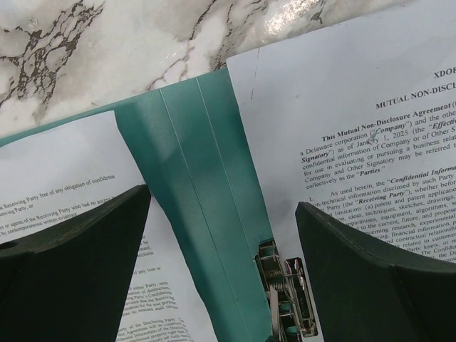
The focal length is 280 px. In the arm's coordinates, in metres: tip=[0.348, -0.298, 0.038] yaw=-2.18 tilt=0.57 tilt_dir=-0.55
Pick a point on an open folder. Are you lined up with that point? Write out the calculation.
Open folder: pixel (193, 164)
Going straight down, the gripper lands at: (220, 196)
Gap right in the picture ≈ -0.015 m
Gap up in the picture ≈ 0.020 m
Picture right, in the arm's axes = (cos(yaw), sin(yaw)) = (cos(-2.18), sin(-2.18)) = (-0.572, -0.820)
Picture up, in the arm's axes = (-sin(yaw), cos(yaw)) = (0.820, -0.572)
Move = gap right × picture right + gap up × picture up = -0.015 × (-0.572, -0.820) + 0.020 × (0.820, -0.572) = (0.025, 0.001) m
New position = tip + move = (0.348, -0.298) + (0.025, 0.001) = (0.373, -0.297) m
Length of the move = √(0.025² + 0.001²) = 0.025 m
Lined up (within 0.02 m)? 0.025 ≥ 0.02, so no
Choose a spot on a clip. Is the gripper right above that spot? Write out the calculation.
Clip: pixel (285, 286)
Going straight down, the gripper lands at: (220, 196)
Gap right in the picture ≈ 0.042 m
Gap up in the picture ≈ -0.061 m
Picture right, in the arm's axes = (cos(yaw), sin(yaw)) = (cos(-2.18), sin(-2.18)) = (-0.572, -0.820)
Picture up, in the arm's axes = (-sin(yaw), cos(yaw)) = (0.820, -0.572)
Move = gap right × picture right + gap up × picture up = 0.042 × (-0.572, -0.820) + (-0.061) × (0.820, -0.572) = (-0.074, 0.000) m
New position = tip + move = (0.348, -0.298) + (-0.074, 0.000) = (0.274, -0.298) m
Length of the move = √((-0.074)² + 0.000²) = 0.074 m
Lined up (within 0.02 m)? 0.074 ≥ 0.02, so no
